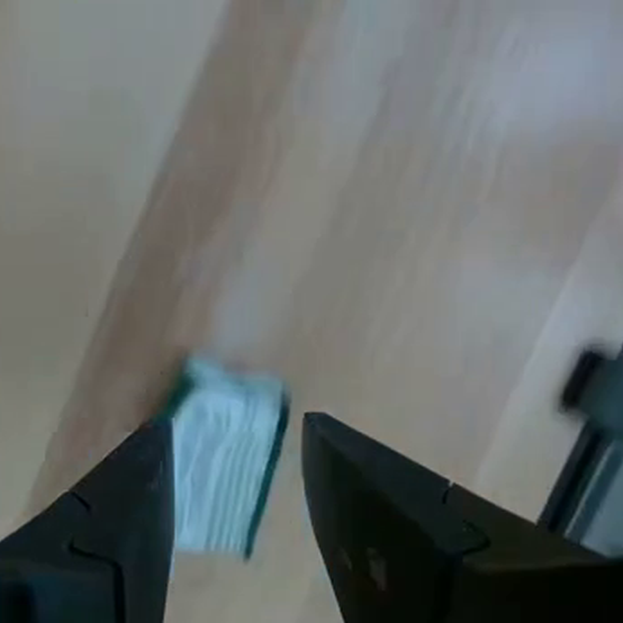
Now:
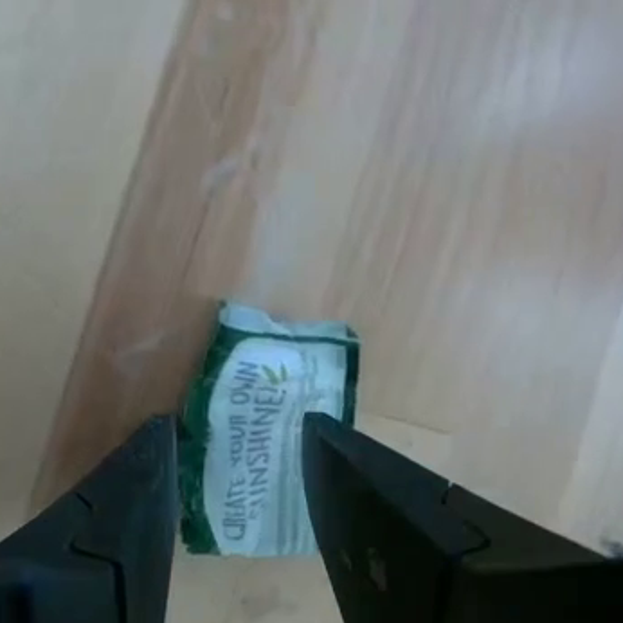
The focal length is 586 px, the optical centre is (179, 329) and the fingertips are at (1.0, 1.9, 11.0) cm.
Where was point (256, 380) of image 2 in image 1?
[206, 419]
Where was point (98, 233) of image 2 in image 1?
[96, 300]
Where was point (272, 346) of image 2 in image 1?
[223, 393]
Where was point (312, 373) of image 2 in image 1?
[251, 416]
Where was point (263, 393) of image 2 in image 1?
[210, 429]
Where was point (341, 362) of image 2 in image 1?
[276, 410]
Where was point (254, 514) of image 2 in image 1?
[191, 521]
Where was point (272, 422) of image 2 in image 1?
[214, 453]
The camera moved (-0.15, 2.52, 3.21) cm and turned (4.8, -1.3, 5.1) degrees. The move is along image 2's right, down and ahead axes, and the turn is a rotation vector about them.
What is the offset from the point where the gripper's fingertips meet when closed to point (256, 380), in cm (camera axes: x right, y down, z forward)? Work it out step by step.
In image 1: (206, 419)
Lens distortion: small
Corrected for the turn = (206, 419) rotated by (-4.8, 1.3, -5.1) degrees = (230, 467)
Parallax in y = 467 - 380 = 87 px
Pixels from centre = 467 - 329 = 138 px
Depth = (focal length × move down - pixels from centre × move ahead) / parallax = (586 × 2.52 - 138 × 3.21) / 87 = (1476.72 - 442.98) / 87 = 1033.74 / 87 = 11.9 cm
Right of the camera = (x - centre x) × depth / focal length = (256 - 179) × 11.9 / 586 = 1.6 cm
Down from the camera = (y - centre y) × depth / focal length = (380 - 329) × 11.9 / 586 = 1.0 cm
From the fingertips = (right, down, depth) - fingertips = (1.6, 1.0, 11.9) - (1.0, 1.9, 11.0) = (0.6, -0.9, 0.9) cm
Between the fingers? maybe
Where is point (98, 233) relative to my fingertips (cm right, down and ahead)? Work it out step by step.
In image 1: (96, 300)
Lens distortion: small
Corrected for the turn = (96, 300) rotated by (-4.8, 1.3, -5.1) degrees = (109, 356)
Parallax in y = 356 - 233 = 123 px
Pixels from centre = 356 - 329 = 27 px
Depth = (focal length × move down - pixels from centre × move ahead) / parallax = (586 × 2.52 - 27 × 3.21) / 123 = (1476.72 - 86.67) / 123 = 1390.05 / 123 = 11.3 cm
Right of the camera = (x - centre x) × depth / focal length = (98 - 179) × 11.3 / 586 = -1.6 cm
Down from the camera = (y - centre y) × depth / focal length = (233 - 329) × 11.3 / 586 = -1.9 cm
From the fingertips = (right, down, depth) - fingertips = (-1.6, -1.9, 11.3) - (1.0, 1.9, 11.0) = (-2.6, -3.8, 0.3) cm
Between the fingers? no
